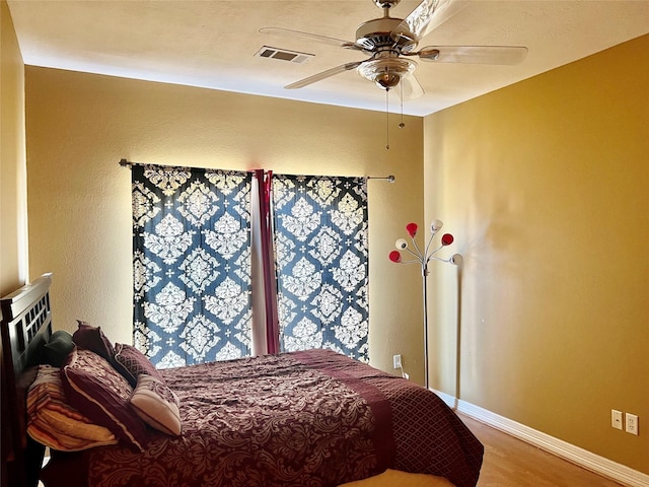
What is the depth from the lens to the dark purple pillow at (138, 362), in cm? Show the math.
Edge pixels: (114, 343), (164, 383)
Physical span across the view ~ 31.4 cm
Span in pixels = sqrt((164 - 114)**2 + (383 - 343)**2) = 64 px
Focal length ~ 520 px
Distance from the camera = focal length * physical span / span in pixels = 520 * 31.4 / 64 = 255.1 cm
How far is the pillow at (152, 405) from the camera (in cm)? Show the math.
Edge pixels: (140, 374), (179, 435)
Physical span across the view ~ 29.7 cm
Span in pixels = sqrt((179 - 140)**2 + (435 - 374)**2) = 72 px
Distance from the camera = focal length * physical span / span in pixels = 520 * 29.7 / 72 = 214.5 cm
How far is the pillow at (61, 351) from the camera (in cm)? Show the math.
Edge pixels: (68, 332), (48, 364)
Physical span across the view ~ 17.0 cm
Span in pixels = sqrt((68 - 48)**2 + (364 - 332)**2) = 38 px
Distance from the camera = focal length * physical span / span in pixels = 520 * 17.0 / 38 = 232.6 cm
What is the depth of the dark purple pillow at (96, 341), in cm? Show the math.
Edge pixels: (73, 334), (114, 354)
Physical span across the view ~ 22.3 cm
Span in pixels = sqrt((114 - 73)**2 + (354 - 334)**2) = 46 px
Distance from the camera = focal length * physical span / span in pixels = 520 * 22.3 / 46 = 252.1 cm
